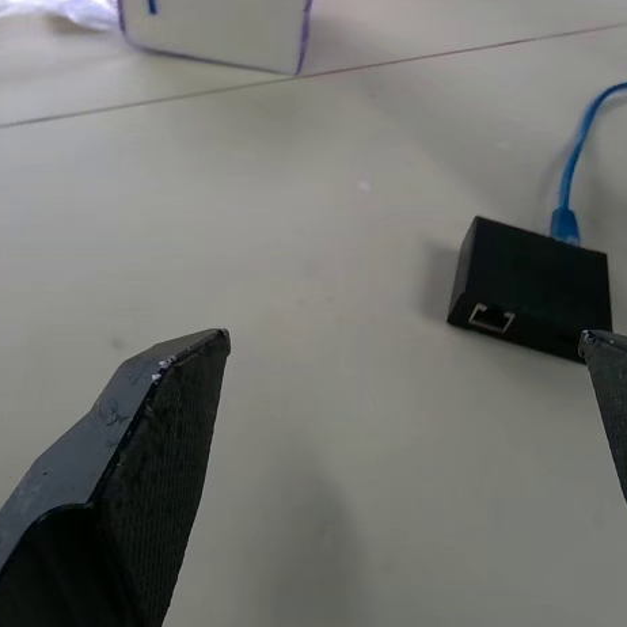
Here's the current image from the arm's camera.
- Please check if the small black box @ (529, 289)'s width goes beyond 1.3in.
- Yes
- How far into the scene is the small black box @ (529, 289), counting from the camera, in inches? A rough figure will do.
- I'd say 7in.
